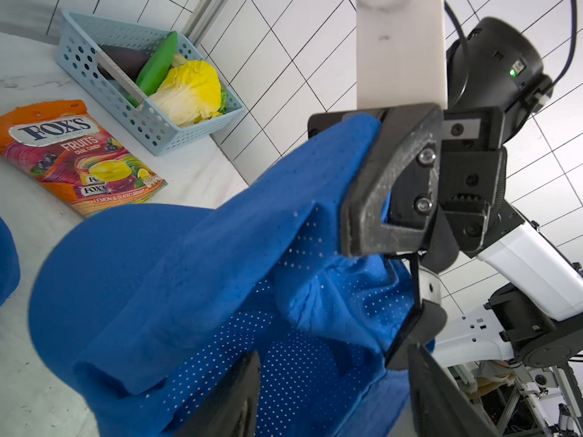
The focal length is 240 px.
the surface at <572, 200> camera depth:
472 millimeters.
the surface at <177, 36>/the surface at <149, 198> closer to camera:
The surface at <149, 198>.
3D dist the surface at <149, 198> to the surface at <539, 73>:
488 millimeters.
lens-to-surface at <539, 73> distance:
131 millimeters.
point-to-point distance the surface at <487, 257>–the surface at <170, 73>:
637 millimeters.
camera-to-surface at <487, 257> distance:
243 millimeters.
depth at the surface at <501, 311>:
330 millimeters.
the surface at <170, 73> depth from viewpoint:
544 millimeters.
